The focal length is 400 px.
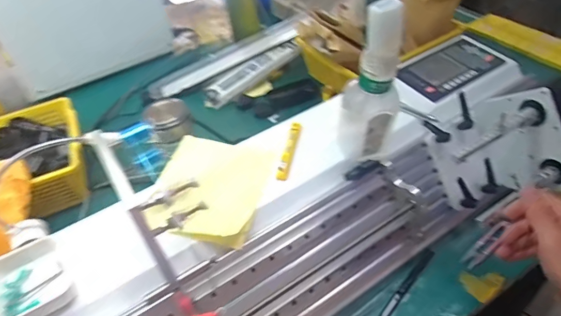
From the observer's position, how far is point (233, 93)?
849mm

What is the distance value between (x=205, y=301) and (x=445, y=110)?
0.431 metres

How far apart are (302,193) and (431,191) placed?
20.3 centimetres

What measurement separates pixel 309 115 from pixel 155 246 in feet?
0.975

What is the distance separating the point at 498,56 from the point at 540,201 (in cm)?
33.4

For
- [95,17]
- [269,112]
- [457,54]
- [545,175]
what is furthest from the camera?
[95,17]

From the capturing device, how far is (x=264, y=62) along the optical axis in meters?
0.876

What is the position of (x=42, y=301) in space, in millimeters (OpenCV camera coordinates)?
(-242, 146, 413)

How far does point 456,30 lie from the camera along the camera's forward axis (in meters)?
0.797

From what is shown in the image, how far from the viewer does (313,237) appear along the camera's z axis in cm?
48.5

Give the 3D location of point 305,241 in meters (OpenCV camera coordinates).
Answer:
(0.030, 0.101, 0.480)

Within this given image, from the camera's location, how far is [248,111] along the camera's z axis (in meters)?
0.838

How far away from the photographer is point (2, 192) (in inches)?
22.42

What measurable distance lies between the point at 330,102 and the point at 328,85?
310mm

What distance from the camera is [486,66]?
64.8 centimetres

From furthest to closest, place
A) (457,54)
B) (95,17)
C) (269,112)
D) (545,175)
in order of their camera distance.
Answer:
1. (95,17)
2. (269,112)
3. (457,54)
4. (545,175)

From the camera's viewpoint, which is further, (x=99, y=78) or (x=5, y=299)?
(x=99, y=78)

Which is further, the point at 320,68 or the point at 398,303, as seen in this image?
the point at 320,68

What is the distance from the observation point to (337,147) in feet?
1.845

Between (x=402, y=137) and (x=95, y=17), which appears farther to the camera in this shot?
(x=95, y=17)

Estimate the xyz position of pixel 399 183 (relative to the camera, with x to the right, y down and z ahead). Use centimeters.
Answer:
(15.4, 3.3, 51.1)

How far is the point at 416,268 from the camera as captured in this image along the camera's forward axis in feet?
1.834

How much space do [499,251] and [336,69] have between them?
1.421 feet
